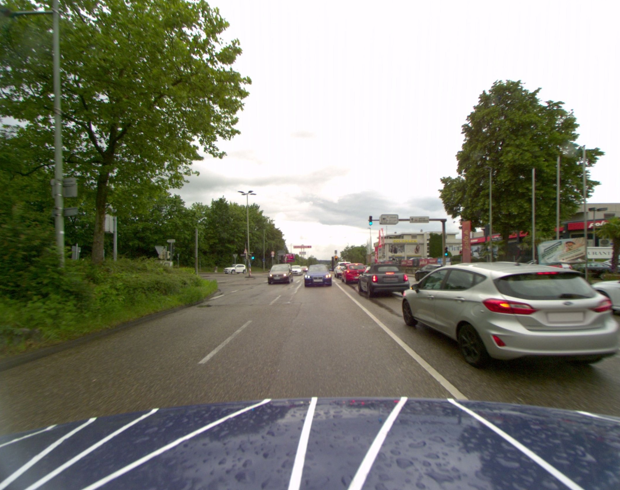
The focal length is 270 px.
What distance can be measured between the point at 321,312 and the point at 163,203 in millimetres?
43085

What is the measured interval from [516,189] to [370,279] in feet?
66.0

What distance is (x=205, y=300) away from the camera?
12491mm

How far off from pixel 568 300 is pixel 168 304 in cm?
1077

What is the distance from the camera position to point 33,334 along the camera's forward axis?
17.5 feet

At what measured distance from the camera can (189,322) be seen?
7.94 meters

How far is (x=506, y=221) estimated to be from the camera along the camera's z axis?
1029 inches

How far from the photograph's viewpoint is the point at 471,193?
83.9ft

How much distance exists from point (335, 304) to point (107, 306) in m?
7.17

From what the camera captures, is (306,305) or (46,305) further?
(306,305)

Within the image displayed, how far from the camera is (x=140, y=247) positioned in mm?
45490

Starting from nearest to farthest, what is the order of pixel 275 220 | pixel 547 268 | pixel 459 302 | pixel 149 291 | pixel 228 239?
pixel 459 302 → pixel 149 291 → pixel 547 268 → pixel 228 239 → pixel 275 220

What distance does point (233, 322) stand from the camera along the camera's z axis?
25.0ft

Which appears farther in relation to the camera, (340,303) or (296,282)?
(296,282)

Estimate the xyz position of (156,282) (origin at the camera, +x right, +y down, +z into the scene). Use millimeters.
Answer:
(-5623, 1408, 9776)

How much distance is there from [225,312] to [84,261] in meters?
6.43

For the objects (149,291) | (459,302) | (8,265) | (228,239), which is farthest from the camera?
(228,239)

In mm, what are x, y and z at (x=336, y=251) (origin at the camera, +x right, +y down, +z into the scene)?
(4481, 1246, 44318)

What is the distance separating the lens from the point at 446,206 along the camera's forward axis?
28.6 metres

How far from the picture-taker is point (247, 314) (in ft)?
28.9

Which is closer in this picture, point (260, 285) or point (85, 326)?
point (85, 326)

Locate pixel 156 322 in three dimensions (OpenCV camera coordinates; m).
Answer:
(-4.84, 2.45, 8.30)

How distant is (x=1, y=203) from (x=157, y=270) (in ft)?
20.9
